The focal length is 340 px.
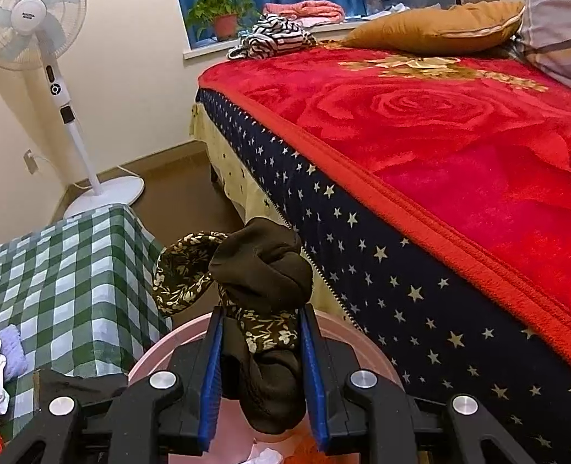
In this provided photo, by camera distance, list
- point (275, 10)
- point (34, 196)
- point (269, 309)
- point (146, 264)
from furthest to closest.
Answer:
1. point (275, 10)
2. point (34, 196)
3. point (146, 264)
4. point (269, 309)

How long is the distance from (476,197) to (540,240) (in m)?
0.055

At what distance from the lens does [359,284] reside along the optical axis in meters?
0.269

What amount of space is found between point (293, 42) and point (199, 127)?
425mm

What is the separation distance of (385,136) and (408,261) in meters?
0.132

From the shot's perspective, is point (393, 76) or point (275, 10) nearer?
point (393, 76)

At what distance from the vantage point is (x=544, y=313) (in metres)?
0.121

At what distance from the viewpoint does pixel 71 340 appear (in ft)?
0.968

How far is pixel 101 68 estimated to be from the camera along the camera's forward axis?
1.192 meters

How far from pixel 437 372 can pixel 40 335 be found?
16.01 inches

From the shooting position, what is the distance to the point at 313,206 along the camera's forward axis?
1.024 feet

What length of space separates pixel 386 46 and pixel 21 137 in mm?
1322

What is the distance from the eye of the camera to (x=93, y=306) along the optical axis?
0.334 m

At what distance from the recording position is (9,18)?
0.678 metres

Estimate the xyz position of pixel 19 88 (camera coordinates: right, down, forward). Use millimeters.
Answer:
(-1121, -625, 1017)

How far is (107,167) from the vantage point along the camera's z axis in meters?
1.422

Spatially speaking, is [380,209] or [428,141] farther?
[428,141]

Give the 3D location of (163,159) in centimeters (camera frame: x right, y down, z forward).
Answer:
(-58.0, -34.9, 152.8)

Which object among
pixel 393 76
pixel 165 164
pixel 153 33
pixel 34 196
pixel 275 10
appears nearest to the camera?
pixel 393 76

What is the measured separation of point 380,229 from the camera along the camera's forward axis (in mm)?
224

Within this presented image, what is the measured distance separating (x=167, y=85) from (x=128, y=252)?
1.184 metres

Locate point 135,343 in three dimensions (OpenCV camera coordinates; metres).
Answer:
(-0.172, 0.130, 0.349)

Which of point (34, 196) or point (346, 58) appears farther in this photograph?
point (34, 196)
